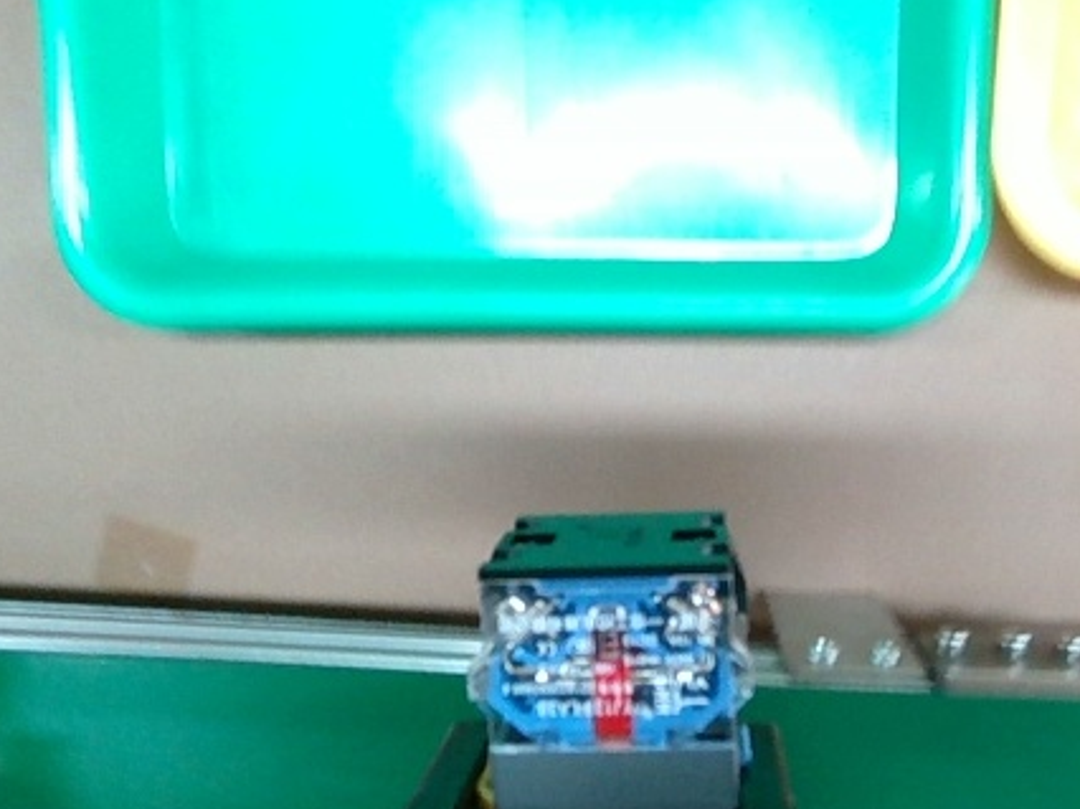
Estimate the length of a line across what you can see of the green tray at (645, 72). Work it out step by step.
Real size ≈ 25.0 cm
Edge pixels: (46, 72), (987, 72)
Size in pixels = 987 − 46 = 941 px
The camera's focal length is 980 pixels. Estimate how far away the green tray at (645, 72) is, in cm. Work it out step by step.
Depth = focal length × real size / size in pixels = 980 × 25.0 / 941 = 26.0 cm
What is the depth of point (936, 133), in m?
0.265
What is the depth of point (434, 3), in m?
0.278
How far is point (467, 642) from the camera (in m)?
0.241
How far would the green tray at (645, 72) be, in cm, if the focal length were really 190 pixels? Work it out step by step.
Depth = focal length × real size / size in pixels = 190 × 25.0 / 941 = 5.0 cm
